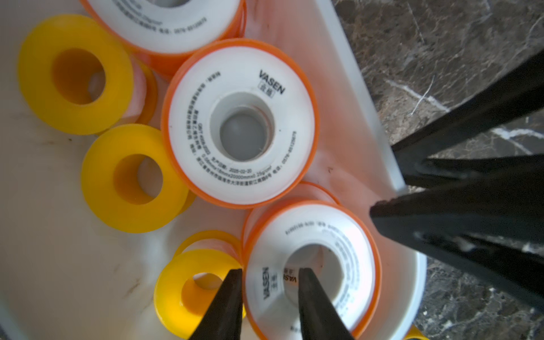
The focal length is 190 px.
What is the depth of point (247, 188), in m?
0.090
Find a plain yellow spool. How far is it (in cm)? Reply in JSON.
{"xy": [127, 209], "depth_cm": 10.8}
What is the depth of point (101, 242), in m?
0.111
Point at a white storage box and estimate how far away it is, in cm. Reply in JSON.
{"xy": [80, 272], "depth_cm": 9.6}
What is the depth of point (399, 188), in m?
0.085
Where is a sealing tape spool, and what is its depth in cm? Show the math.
Position in the image: (238, 82)
Edges: (169, 154), (312, 91)
Size in pixels = √((312 − 169)² + (154 − 91)²) = 156 px
Real size ≈ 7.2 cm
Depth = focal length × real size / size in pixels = 190 × 7.2 / 156 = 8.8 cm
